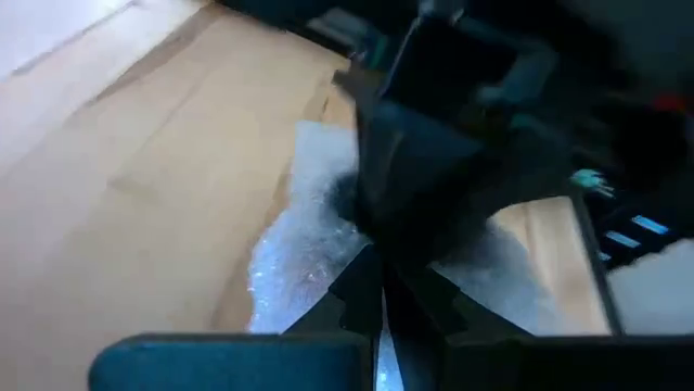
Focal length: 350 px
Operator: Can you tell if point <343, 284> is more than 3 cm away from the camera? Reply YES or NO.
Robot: YES.
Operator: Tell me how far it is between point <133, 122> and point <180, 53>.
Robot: Approx. 8.9 cm.
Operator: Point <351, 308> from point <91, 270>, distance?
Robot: Approx. 17.8 cm.
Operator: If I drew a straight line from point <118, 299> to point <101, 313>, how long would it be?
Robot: Approx. 0.9 cm.
